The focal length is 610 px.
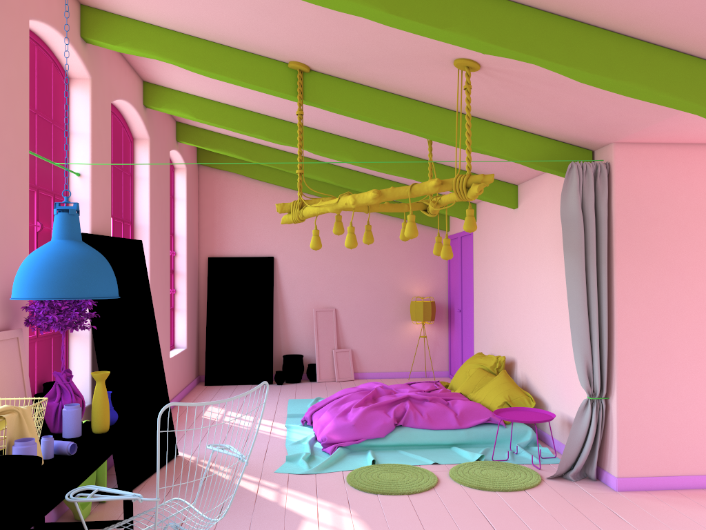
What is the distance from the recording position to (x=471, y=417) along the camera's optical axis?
6.67 meters

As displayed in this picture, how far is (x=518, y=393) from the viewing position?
6.80m

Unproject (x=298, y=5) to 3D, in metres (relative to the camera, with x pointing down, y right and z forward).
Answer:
(-1.80, -0.37, 4.13)

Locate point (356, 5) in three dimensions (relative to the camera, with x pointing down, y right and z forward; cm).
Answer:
(-145, 2, 333)

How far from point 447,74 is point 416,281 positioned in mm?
6716

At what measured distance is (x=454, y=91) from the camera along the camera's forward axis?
16.2 feet

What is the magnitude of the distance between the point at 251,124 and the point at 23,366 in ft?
13.8

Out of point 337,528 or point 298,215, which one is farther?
point 298,215

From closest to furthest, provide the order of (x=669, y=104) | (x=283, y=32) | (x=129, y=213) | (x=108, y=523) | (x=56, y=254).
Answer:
(x=56, y=254) < (x=669, y=104) < (x=108, y=523) < (x=283, y=32) < (x=129, y=213)

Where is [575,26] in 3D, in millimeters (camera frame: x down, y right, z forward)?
(-1363, 1236, 3399)

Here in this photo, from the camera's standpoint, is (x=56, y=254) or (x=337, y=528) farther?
(x=337, y=528)

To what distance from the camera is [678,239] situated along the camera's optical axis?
17.1ft

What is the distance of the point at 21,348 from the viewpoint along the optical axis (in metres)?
3.88

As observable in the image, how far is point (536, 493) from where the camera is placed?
5.09m

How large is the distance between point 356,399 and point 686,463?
3.40 m

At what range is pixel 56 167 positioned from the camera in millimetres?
5193

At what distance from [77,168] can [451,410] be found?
14.8 ft

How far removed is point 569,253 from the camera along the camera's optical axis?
527 cm

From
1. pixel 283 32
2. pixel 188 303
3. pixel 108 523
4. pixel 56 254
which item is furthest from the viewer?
pixel 188 303

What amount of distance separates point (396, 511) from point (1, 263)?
3.28 meters

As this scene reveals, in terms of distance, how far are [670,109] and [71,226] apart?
3.92m

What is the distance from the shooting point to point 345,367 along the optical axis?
1082 centimetres
